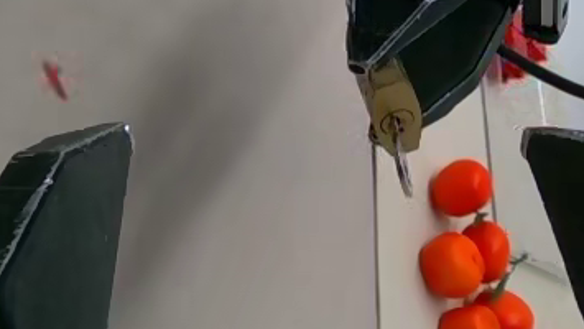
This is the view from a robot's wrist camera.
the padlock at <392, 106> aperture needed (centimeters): 1.0
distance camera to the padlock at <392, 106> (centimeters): 13.1
